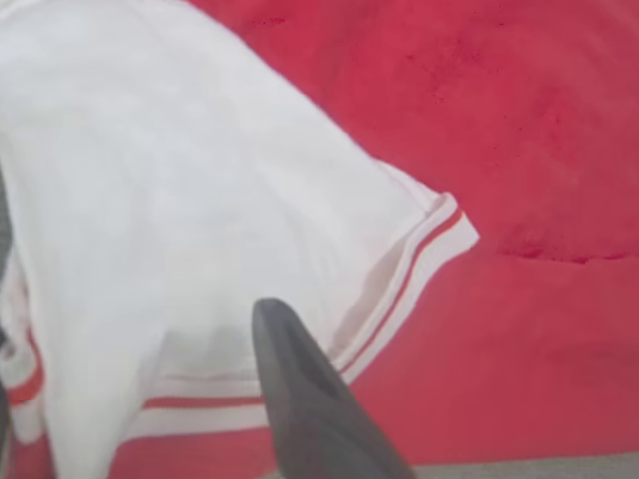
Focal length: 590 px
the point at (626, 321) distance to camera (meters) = 0.244
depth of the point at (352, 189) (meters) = 0.164
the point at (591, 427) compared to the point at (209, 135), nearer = point at (209, 135)
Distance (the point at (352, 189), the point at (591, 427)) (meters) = 0.149
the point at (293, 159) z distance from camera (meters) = 0.152
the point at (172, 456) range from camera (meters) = 0.142
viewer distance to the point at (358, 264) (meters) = 0.165
